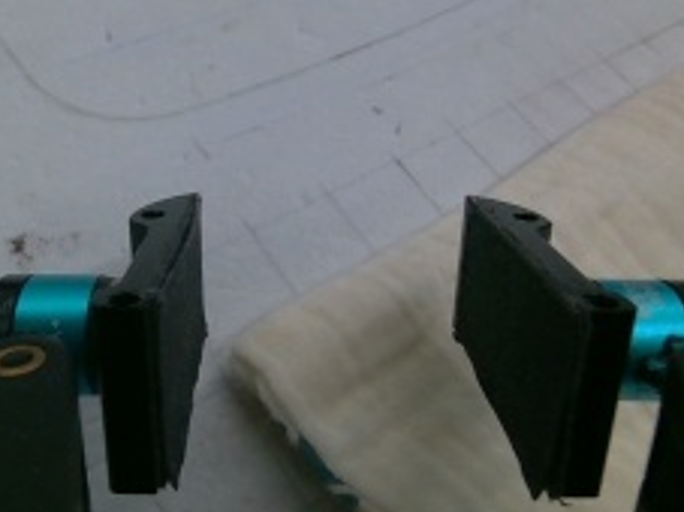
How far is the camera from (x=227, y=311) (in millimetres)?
121

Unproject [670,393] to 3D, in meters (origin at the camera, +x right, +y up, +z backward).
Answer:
(0.033, -0.014, -0.071)

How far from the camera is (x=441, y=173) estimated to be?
0.152 metres

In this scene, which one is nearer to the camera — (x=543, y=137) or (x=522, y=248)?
(x=522, y=248)

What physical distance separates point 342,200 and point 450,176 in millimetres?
28

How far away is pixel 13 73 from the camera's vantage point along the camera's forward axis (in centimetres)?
13.5

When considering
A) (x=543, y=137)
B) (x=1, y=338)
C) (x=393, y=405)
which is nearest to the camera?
(x=1, y=338)

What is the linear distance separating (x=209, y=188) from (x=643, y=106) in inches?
4.77

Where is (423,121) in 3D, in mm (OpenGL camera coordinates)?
(19, 32, -159)

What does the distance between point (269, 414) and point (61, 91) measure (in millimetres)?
83

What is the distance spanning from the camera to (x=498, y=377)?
0.091 m

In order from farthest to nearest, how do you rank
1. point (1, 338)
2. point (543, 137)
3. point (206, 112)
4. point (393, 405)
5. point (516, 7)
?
point (516, 7) → point (543, 137) → point (206, 112) → point (393, 405) → point (1, 338)

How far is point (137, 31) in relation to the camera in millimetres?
150

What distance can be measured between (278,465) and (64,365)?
2.18 inches

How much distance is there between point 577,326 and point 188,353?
0.046 m

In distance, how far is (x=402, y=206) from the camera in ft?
0.473

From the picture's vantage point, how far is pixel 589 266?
0.471 ft

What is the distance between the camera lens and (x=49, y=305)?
0.073 metres

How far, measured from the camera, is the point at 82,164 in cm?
12.8

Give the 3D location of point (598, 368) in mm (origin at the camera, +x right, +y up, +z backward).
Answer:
(26, -12, -72)

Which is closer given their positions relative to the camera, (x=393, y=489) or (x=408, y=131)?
(x=393, y=489)

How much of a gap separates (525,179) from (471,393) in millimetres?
70
